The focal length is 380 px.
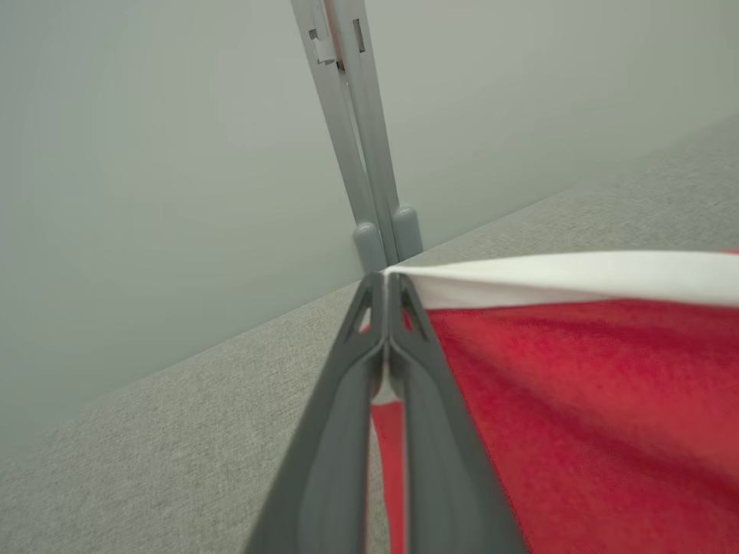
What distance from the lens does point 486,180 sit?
611 mm

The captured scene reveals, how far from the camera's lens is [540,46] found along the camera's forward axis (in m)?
0.507

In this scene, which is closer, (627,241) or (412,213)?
(627,241)

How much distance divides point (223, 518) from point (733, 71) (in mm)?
1040

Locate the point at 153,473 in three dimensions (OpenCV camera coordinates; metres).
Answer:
(-0.114, 0.104, 0.198)

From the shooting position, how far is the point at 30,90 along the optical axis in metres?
0.349

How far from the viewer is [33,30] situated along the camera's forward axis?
32.5 cm

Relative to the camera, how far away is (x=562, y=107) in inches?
22.76

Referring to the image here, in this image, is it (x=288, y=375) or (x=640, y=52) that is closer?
(x=288, y=375)

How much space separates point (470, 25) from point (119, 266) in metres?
0.544

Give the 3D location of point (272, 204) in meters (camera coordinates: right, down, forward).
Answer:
(-0.130, -0.099, 0.506)

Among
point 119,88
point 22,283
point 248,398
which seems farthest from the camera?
point 22,283

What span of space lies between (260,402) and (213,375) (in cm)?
5.0

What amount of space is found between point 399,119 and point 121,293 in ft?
1.448

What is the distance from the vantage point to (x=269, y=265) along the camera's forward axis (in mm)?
558

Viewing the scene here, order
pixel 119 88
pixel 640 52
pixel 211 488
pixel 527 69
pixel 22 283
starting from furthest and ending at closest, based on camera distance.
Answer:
pixel 640 52
pixel 527 69
pixel 22 283
pixel 119 88
pixel 211 488

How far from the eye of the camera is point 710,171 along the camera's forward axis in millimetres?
313

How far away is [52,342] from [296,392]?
483 mm

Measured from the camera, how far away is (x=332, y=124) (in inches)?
18.68

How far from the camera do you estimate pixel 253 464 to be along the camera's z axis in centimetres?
19.0

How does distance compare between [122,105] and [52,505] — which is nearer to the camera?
[52,505]

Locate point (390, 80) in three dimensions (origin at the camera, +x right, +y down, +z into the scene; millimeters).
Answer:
(27, -251, 467)

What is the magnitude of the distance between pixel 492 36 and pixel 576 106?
0.690 ft
